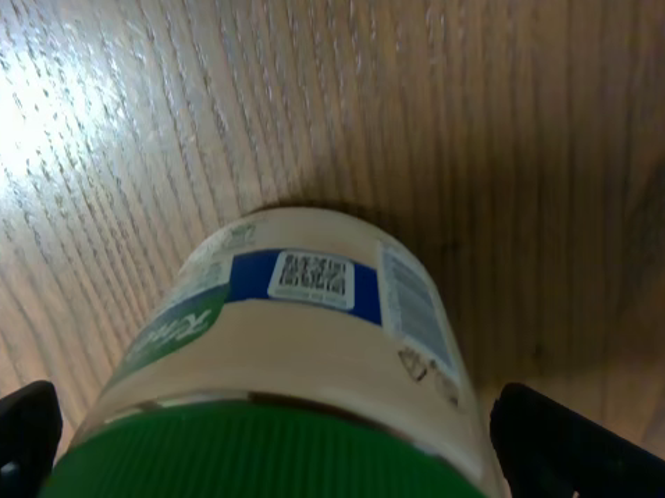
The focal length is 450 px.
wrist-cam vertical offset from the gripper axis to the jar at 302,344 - 3.2 cm up
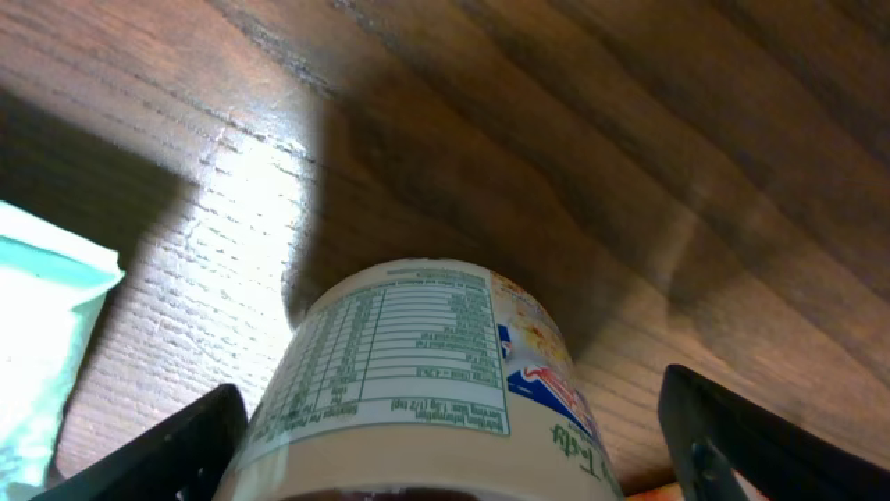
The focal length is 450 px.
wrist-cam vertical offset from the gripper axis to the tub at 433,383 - 2.6 cm up
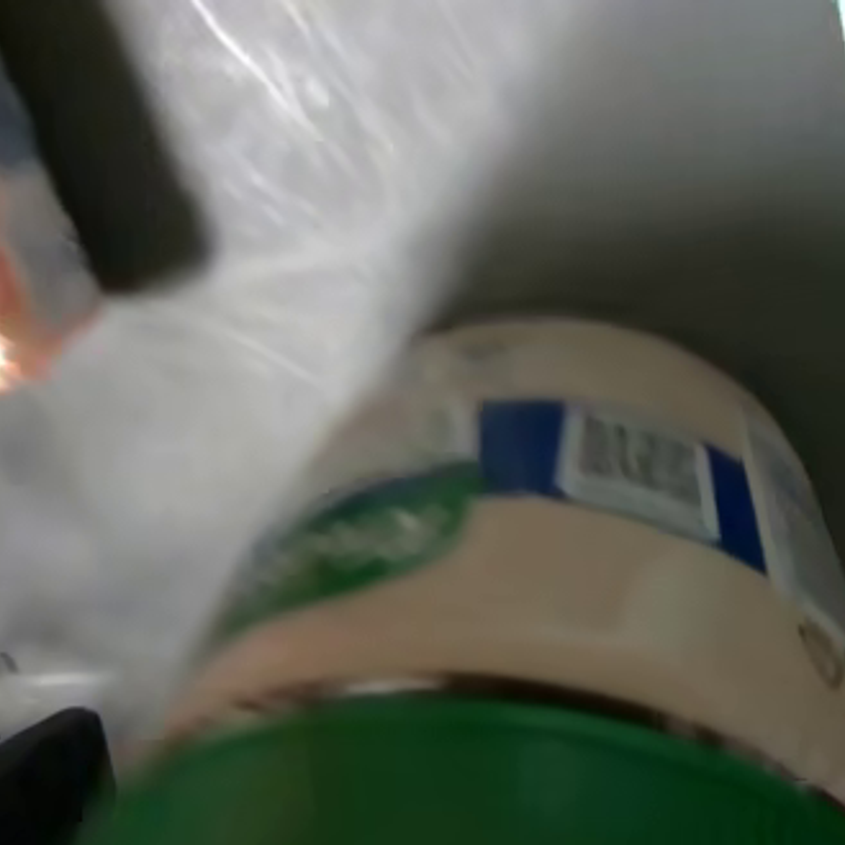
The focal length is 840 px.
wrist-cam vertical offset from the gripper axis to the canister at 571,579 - 3.8 cm up
